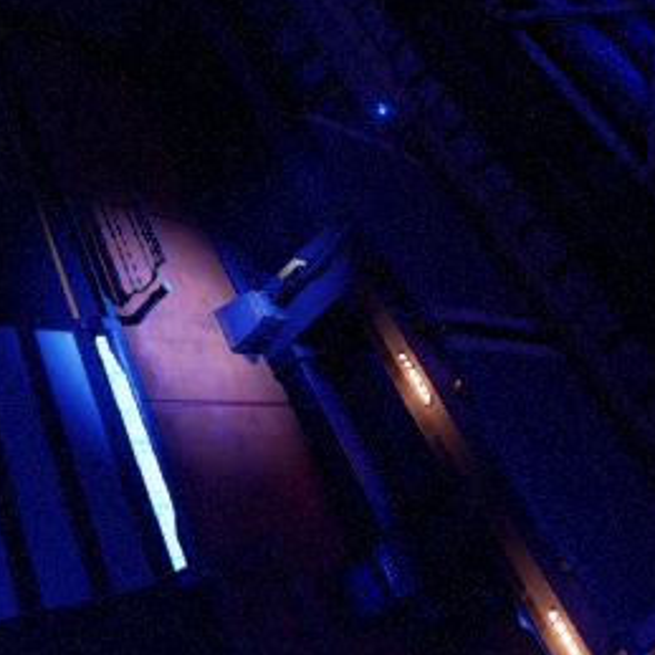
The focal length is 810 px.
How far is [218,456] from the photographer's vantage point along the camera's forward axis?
49.6ft

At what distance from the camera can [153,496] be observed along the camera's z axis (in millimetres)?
13696

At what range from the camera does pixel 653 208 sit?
43.1ft

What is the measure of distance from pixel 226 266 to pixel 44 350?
576cm

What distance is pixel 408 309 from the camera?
1674 cm

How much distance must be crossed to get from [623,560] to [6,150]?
13.6 m

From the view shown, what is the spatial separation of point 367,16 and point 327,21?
1.06 meters

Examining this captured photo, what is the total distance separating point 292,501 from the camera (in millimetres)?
15713

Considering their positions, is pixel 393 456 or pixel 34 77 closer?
pixel 393 456

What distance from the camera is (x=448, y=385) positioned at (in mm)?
15779

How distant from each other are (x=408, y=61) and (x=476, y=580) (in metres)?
10.1

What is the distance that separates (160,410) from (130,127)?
8571 mm

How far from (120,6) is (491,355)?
15227 millimetres

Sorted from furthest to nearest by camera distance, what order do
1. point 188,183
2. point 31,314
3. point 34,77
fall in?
point 188,183, point 34,77, point 31,314

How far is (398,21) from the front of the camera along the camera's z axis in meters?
16.6

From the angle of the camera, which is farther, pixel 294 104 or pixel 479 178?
pixel 294 104

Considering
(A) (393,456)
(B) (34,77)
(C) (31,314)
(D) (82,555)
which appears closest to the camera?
(D) (82,555)

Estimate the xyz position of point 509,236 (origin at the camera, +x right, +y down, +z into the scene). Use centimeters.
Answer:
(338, -174, 1452)

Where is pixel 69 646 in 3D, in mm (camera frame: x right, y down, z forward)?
(-3157, 3850, 11409)

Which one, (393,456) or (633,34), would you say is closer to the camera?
(633,34)

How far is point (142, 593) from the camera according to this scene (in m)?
12.6

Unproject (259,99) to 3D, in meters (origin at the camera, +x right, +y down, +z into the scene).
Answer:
(-1.57, -5.48, 18.75)

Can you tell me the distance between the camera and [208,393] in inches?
629
